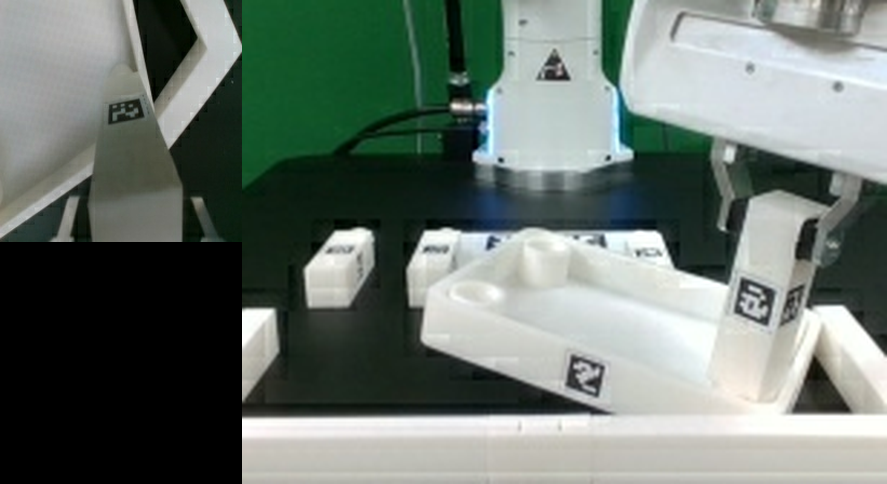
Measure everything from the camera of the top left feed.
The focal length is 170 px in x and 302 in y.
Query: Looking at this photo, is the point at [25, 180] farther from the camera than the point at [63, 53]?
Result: Yes.
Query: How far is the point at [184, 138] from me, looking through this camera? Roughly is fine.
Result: I'd say 7in.
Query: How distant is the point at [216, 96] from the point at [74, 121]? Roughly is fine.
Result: It comes to 6in.
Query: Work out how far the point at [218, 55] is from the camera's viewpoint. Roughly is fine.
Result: Around 6in.
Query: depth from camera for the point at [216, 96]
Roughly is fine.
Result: It's 7in away.
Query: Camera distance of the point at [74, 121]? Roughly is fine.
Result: I'd say 7in.
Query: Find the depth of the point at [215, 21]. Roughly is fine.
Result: Depth: 5in.
